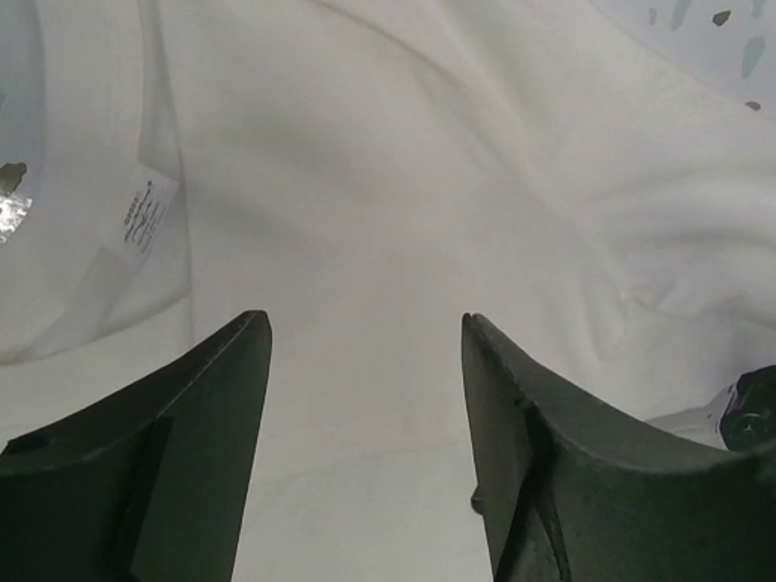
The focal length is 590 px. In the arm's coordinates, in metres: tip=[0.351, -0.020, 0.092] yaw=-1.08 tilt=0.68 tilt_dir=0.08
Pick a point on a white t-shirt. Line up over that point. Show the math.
White t-shirt: pixel (424, 140)
Spot straight below the gripper: (305, 244)
Offset right in the picture: about 0.048 m
Offset up in the picture: about 0.038 m
Picture right, in the arm's axes = (cos(yaw), sin(yaw)) = (cos(-1.08), sin(-1.08)) = (0.471, -0.882)
Picture up, in the arm's axes = (-sin(yaw), cos(yaw)) = (0.882, 0.471)
Move = offset right * picture right + offset up * picture up = 0.048 * (0.471, -0.882) + 0.038 * (0.882, 0.471) = (0.056, -0.024) m
Target = tip + move = (0.351, -0.020) + (0.056, -0.024) = (0.407, -0.044) m
Length of the move = sqrt(0.056^2 + (-0.024)^2) = 0.061 m
Already lined up (within 0.02 m)? 0.061 >= 0.02, so no
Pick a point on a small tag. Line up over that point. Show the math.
Small tag: pixel (154, 191)
Spot straight below the gripper: (305, 244)
Offset right in the picture: about -0.052 m
Offset up in the picture: about 0.023 m
Picture right, in the arm's axes = (cos(yaw), sin(yaw)) = (cos(-1.08), sin(-1.08)) = (0.471, -0.882)
Picture up, in the arm's axes = (-sin(yaw), cos(yaw)) = (0.882, 0.471)
Move = offset right * picture right + offset up * picture up = -0.052 * (0.471, -0.882) + 0.023 * (0.882, 0.471) = (-0.004, 0.057) m
Target = tip + move = (0.351, -0.020) + (-0.004, 0.057) = (0.347, 0.037) m
Length of the move = sqrt((-0.004)^2 + 0.057^2) = 0.057 m
Already lined up (within 0.02 m)? 0.057 >= 0.02, so no
